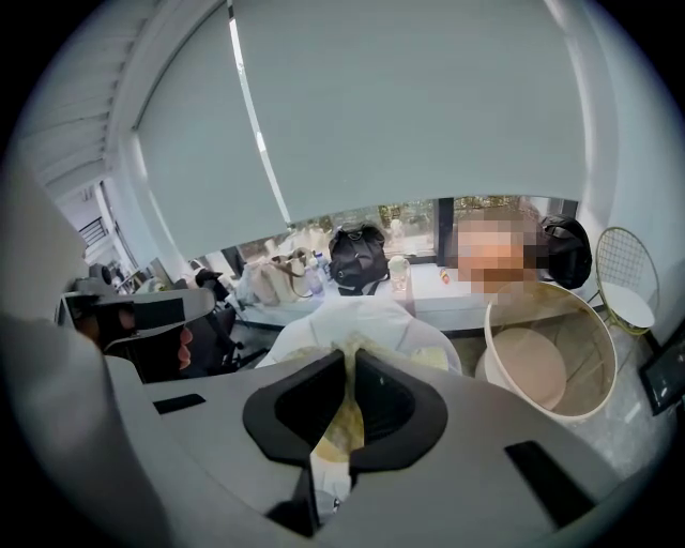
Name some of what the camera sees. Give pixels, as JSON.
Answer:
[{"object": "garment", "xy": [345, 426]}]

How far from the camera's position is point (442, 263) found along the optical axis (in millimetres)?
844

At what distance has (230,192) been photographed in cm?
80.2

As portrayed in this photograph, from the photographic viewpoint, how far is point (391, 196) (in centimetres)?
67.0

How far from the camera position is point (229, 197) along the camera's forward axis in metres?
0.824

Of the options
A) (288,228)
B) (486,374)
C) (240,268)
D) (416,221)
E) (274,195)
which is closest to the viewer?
(486,374)

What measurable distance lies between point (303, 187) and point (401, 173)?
0.471 metres

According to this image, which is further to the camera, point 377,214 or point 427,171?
point 377,214

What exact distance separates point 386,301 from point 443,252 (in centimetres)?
43.5

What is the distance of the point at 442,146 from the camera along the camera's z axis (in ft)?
1.628

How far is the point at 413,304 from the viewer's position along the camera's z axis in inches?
29.29

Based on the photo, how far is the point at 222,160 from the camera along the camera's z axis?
0.685m

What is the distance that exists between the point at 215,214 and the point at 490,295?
68.74 inches

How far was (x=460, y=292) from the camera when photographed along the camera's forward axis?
680mm

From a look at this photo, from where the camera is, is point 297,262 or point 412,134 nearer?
point 412,134

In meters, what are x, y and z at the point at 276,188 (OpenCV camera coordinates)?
(-0.404, -0.461, 0.758)

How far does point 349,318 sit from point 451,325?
22.75 inches

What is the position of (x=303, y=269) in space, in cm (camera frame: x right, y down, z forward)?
(-28.6, -3.2, 92.6)
